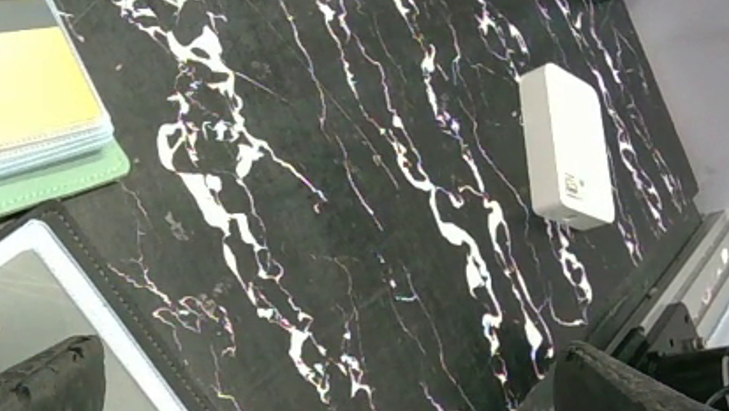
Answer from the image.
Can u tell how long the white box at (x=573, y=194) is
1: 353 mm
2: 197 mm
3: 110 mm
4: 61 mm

3

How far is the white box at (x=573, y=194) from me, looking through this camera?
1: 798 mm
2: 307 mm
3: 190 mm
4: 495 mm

4

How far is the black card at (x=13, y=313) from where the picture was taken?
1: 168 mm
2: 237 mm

2

